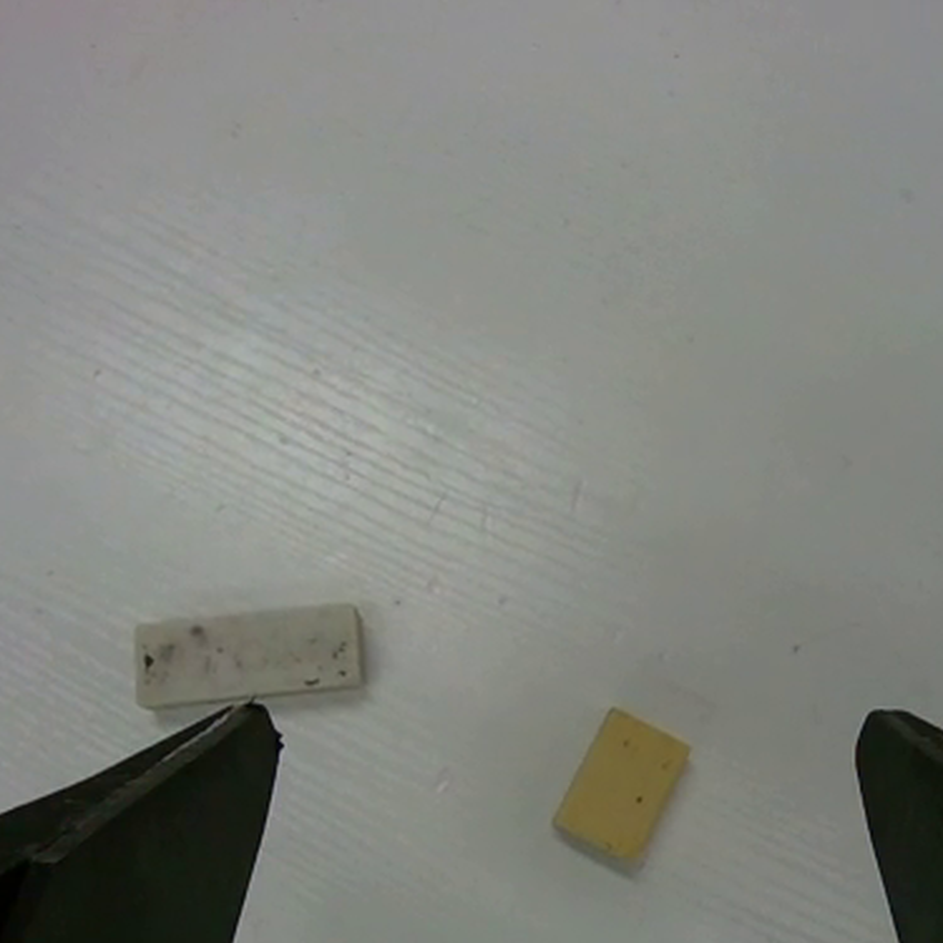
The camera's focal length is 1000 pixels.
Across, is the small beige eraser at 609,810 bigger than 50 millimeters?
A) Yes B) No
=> B
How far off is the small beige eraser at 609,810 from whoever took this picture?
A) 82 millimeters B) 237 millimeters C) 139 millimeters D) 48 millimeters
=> B
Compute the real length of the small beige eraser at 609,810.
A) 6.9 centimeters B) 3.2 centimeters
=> B
